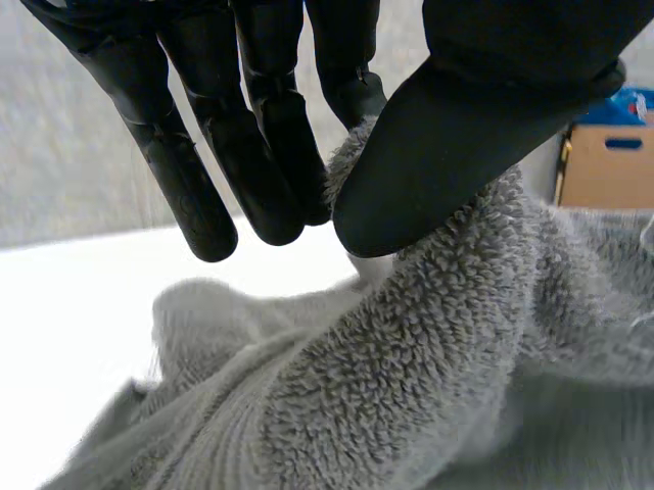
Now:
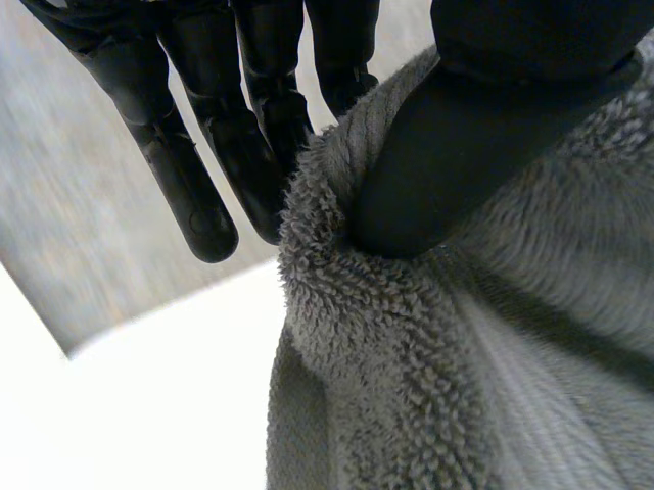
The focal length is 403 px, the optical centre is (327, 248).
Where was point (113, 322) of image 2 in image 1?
out of view
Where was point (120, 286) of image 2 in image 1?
out of view
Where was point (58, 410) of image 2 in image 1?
out of view
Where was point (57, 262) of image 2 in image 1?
out of view
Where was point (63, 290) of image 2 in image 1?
out of view
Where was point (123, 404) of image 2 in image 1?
out of view
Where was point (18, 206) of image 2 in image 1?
out of view
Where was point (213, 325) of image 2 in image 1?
out of view
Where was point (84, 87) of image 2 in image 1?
out of view
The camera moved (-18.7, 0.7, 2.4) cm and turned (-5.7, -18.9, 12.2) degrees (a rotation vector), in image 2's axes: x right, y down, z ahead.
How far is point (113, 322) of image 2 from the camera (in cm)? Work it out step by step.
Same point in image 1: out of view, so can't triangulate
Depth ~ 61.6 cm
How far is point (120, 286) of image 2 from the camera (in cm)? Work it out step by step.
Same point in image 1: out of view, so can't triangulate
Depth ~ 60.5 cm
